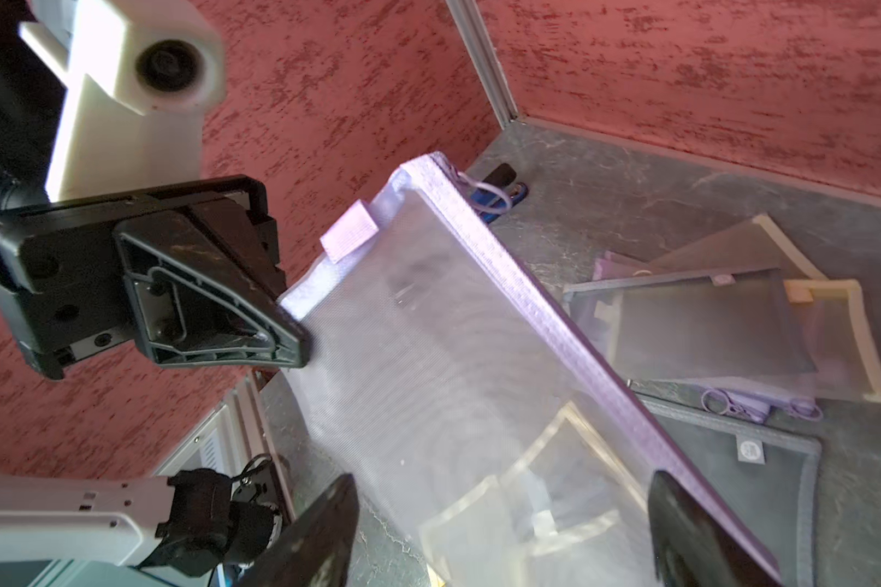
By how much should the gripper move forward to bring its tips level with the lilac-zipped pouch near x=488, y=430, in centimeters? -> 4.3cm.
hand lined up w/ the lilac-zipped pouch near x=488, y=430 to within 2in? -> Yes.
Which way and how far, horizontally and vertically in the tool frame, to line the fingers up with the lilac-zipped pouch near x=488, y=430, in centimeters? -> 0.3cm to the left, then 2.2cm down.
